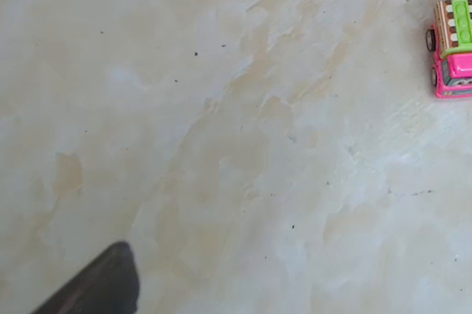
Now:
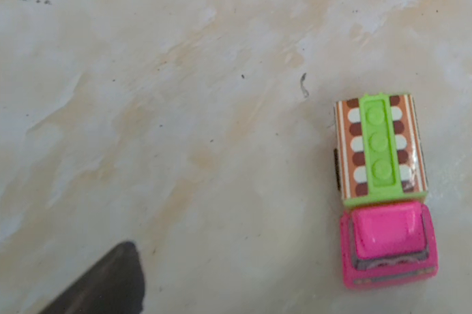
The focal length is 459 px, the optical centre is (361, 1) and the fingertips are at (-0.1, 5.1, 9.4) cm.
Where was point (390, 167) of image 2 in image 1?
[469, 34]
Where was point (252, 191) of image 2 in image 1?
[381, 49]
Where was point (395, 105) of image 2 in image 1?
[471, 4]
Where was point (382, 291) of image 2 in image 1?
[455, 101]
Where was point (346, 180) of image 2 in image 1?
[445, 40]
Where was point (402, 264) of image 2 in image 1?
[470, 84]
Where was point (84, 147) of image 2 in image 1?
[281, 21]
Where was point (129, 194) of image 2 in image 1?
[312, 47]
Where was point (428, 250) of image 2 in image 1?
out of view
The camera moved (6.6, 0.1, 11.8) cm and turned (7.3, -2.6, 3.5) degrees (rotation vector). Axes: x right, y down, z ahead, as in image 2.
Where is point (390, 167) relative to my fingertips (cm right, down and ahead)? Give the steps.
Same point in image 1: (469, 34)
Lens distortion: small
Without the rotation = (469, 34) rotated by (-7.3, 2.6, -3.5) degrees = (497, 87)
Shift in x = 497 − 390 = 107 px
Pixels from centre = 497 − 361 = 136 px
Depth = (focal length × move right − pixels from centre × move ahead) / shift = (459 × 6.6 − 136 × 11.8) / 107 = (3029.4 − 1604.8) / 107 = 1424.6 / 107 = 13.3 cm
Right of the camera ≈ 0.8 cm
Down from the camera ≈ 4.6 cm
From the fingertips = (right, down, depth) − fingertips = (0.8, 4.6, 13.3) − (-0.1, 5.1, 9.4) = (0.9, -0.5, 3.9) cm
Is that point where the fingertips would close? no
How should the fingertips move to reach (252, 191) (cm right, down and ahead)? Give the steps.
Same point in image 1: (381, 49)
Lens distortion: small
Without the rotation = (381, 49) rotated by (-7.3, 2.6, -3.5) degrees = (407, 107)
Shift in x = 407 − 252 = 155 px
Pixels from centre = 407 − 361 = 46 px
Depth = (focal length × move right − pixels from centre × move ahead) / shift = (459 × 6.6 − 46 × 11.8) / 155 = (3029.4 − 542.8) / 155 = 2486.6 / 155 = 16.0 cm
Right of the camera ≈ -3.8 cm
Down from the camera ≈ 6.3 cm
From the fingertips = (right, down, depth) − fingertips = (-3.8, 6.3, 16.0) − (-0.1, 5.1, 9.4) = (-3.7, 1.2, 6.6) cm
Is that point where the fingertips would close? no
